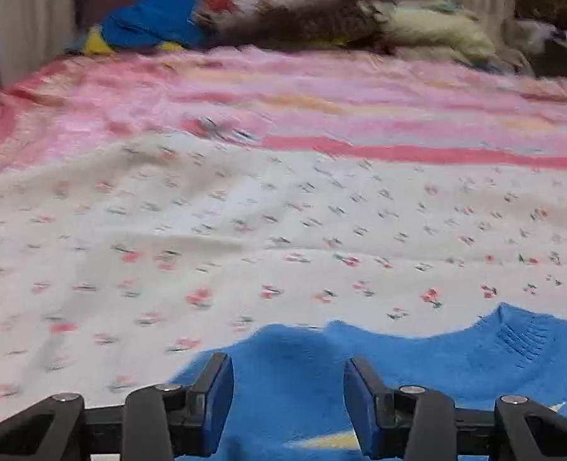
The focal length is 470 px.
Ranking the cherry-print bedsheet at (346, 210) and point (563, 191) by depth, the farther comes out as point (563, 191).
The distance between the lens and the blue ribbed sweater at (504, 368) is 0.246 m.
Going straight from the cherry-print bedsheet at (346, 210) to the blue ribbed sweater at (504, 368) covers 0.207 m.
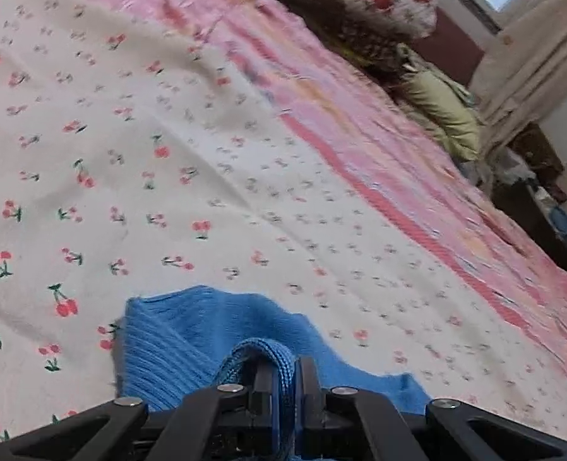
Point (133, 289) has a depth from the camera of 0.248 m.
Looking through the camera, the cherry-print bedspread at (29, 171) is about 0.243 m away.
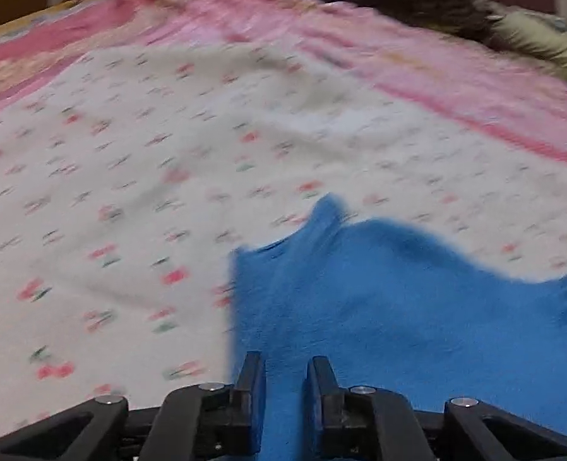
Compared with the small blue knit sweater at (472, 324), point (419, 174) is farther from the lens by 0.188 m.
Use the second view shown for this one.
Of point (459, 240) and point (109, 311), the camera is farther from point (459, 240).
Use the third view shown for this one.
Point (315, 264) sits 0.217 m from the camera.
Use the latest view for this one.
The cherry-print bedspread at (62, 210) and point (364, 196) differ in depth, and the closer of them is the cherry-print bedspread at (62, 210).
